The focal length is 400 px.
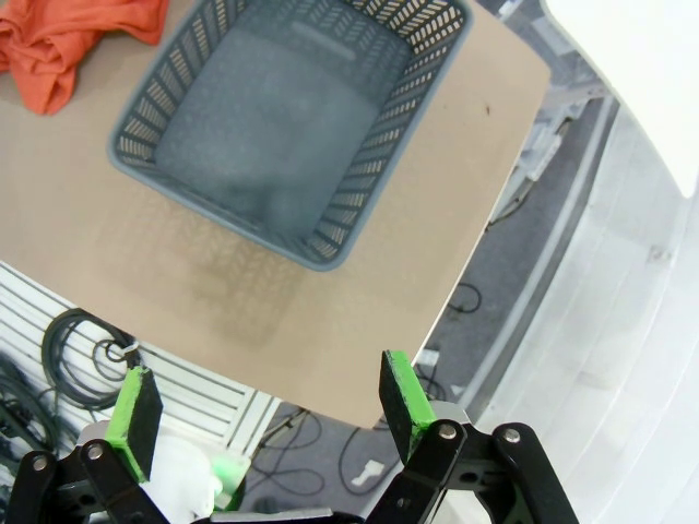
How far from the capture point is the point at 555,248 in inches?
56.79

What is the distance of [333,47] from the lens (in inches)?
16.79

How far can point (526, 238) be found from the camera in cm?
144.7

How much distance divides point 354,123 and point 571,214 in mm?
1349

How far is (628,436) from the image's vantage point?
969 millimetres

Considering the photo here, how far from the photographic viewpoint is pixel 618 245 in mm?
1276

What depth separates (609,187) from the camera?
1393 millimetres

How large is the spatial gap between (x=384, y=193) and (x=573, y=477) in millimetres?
1227

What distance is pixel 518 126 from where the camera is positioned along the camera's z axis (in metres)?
0.416

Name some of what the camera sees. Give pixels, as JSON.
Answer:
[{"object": "grey basket", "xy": [377, 191]}]

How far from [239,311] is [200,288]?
58 millimetres

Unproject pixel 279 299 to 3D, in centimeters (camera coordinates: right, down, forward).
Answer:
(-7.8, 3.0, 46.9)

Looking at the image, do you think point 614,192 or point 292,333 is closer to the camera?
point 292,333

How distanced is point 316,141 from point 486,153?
0.648ft

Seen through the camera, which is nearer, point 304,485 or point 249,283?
point 249,283

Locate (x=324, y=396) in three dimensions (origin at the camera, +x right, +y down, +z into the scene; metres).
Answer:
(-0.024, 0.152, 0.478)

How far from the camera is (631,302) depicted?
115.2 cm
